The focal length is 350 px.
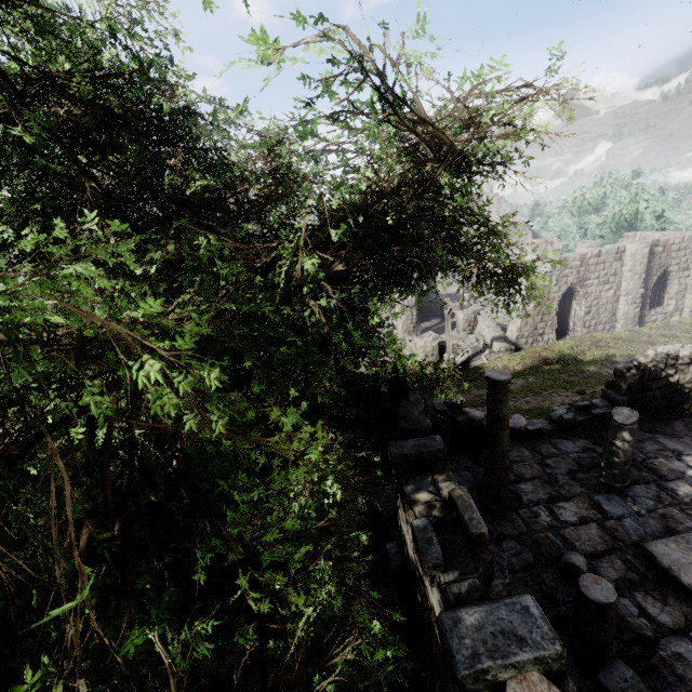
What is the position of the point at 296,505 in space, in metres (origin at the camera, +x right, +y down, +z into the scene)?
(-0.66, 2.15, 4.67)

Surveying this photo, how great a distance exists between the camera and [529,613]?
2.73 m

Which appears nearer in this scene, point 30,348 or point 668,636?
point 30,348

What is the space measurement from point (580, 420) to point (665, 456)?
2.32 metres

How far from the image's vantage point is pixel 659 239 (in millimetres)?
22609

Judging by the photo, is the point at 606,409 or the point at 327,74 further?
the point at 606,409

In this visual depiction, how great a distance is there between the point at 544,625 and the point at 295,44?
396cm

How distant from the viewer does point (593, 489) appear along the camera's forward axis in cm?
970

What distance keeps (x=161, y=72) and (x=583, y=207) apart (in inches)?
2062

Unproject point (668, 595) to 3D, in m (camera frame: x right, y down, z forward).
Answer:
(6.50, 5.02, 6.97)

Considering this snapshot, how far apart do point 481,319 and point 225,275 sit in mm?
26916

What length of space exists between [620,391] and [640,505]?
4.24 meters

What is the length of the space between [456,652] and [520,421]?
1104 cm

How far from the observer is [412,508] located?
422 centimetres

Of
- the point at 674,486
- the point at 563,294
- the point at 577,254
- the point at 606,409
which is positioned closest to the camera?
the point at 674,486

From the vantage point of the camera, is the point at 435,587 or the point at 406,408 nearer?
the point at 435,587

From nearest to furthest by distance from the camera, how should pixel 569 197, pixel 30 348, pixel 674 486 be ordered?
pixel 30 348 → pixel 674 486 → pixel 569 197

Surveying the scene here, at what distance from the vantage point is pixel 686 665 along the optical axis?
19.4 ft

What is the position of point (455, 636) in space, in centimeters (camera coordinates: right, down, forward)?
(85, 226, 269)

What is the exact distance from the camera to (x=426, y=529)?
3.68 meters

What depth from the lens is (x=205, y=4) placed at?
227cm

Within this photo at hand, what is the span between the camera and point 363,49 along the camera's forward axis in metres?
2.01

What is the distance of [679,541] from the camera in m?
7.64
